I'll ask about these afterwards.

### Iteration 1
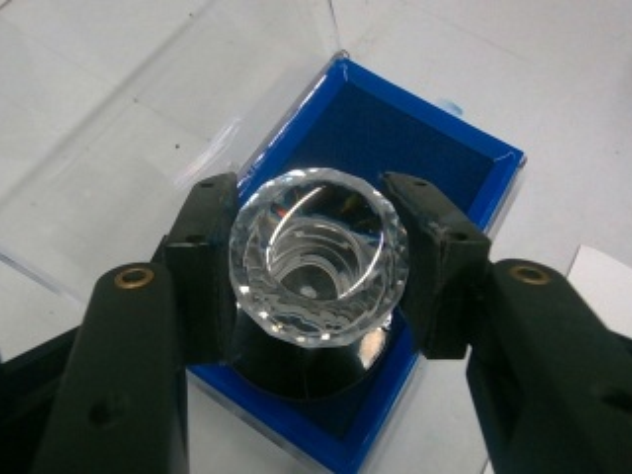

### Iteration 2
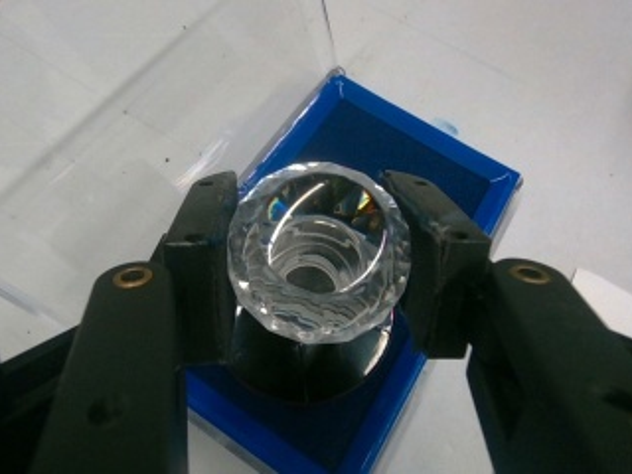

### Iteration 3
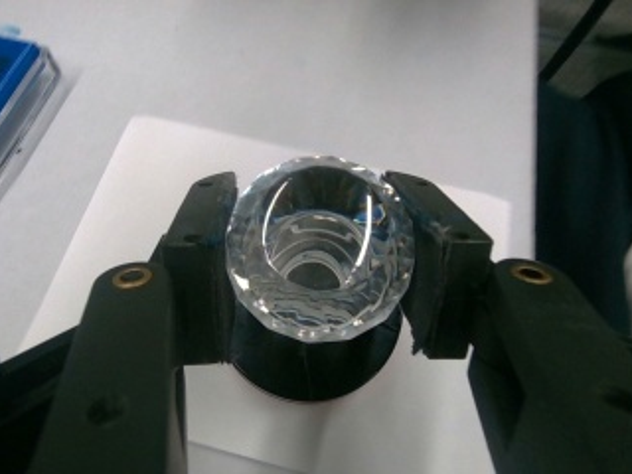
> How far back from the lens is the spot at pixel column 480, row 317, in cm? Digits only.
8.3
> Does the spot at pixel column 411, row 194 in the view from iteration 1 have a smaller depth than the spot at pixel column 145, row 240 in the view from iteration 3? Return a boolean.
True
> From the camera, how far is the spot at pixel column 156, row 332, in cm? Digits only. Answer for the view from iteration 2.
6.2
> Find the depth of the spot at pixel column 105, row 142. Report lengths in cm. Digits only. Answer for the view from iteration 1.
16.9
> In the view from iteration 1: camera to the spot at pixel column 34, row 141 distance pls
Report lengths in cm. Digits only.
16.6
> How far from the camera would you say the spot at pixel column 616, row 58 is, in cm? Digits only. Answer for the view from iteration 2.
22.2
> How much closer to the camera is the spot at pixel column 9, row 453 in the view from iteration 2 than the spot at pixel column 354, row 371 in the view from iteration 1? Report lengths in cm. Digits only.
6.7
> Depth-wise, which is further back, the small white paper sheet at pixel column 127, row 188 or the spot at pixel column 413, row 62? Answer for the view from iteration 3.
spot at pixel column 413, row 62
